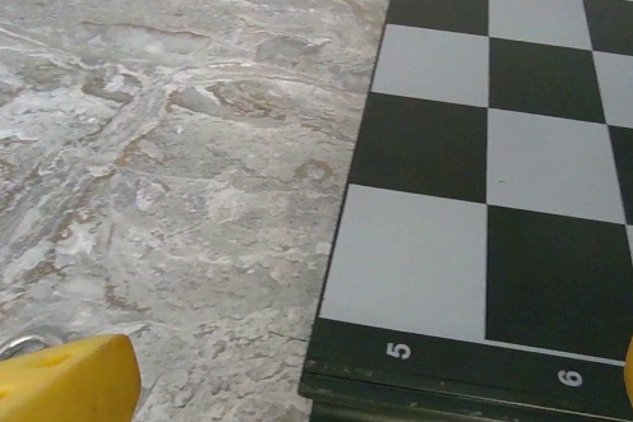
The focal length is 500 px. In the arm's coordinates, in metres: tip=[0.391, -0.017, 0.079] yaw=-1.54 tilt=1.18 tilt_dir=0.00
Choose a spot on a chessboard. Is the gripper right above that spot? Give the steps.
Chessboard: at (564, 188)
Where the gripper would land: (378, 392)
Gap right in the image ≈ 0.055 m
Gap up in the image ≈ 0.056 m
Image right, in the arm's axes = (cos(yaw), sin(yaw)) = (cos(-1.54), sin(-1.54)) = (0.031, -1.000)
Image up, in the arm's axes = (-sin(yaw), cos(yaw)) = (1.000, 0.031)
Move = gap right × image right + gap up × image up = 0.055 × (0.031, -1.000) + 0.056 × (1.000, 0.031) = (0.058, -0.053) m
Target = tip + move = (0.391, -0.017) + (0.058, -0.053) = (0.449, -0.070) m
Distance to move = √(0.058² + (-0.053)²) = 0.079 m
Lined up (within 0.02 m)? 0.079 ≥ 0.02, so no
